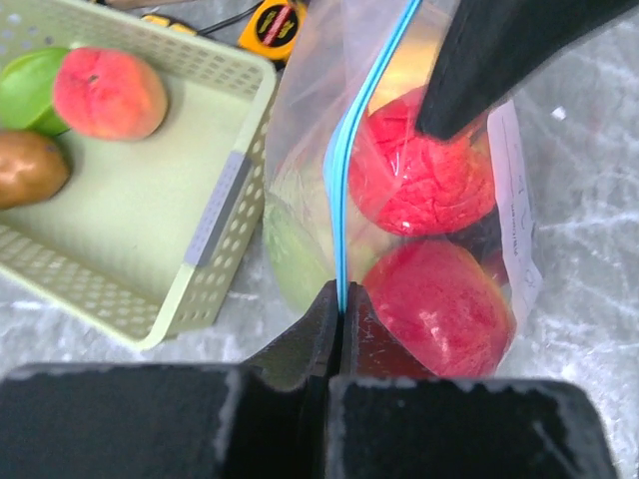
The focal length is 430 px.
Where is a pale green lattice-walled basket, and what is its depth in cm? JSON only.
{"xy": [128, 248], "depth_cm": 38.1}
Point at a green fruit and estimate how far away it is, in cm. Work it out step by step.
Position in the image: (27, 75)
Edge pixels: (30, 52), (30, 130)
Apparent span = 130 - 52 = 78 px
Real span ≈ 6.5 cm
Depth = focal length * real span / apparent span = 430 * 6.5 / 78 = 35.8 cm
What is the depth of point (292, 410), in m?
0.04
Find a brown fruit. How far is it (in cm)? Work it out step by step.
Position in the image: (13, 172)
Edge pixels: (3, 129), (19, 205)
Apparent span = sqrt((19 - 3)^2 + (205 - 129)^2) = 78 px
Real span ≈ 6.4 cm
Depth = focal length * real span / apparent span = 430 * 6.4 / 78 = 35.3 cm
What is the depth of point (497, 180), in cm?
17.8
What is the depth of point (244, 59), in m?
0.29
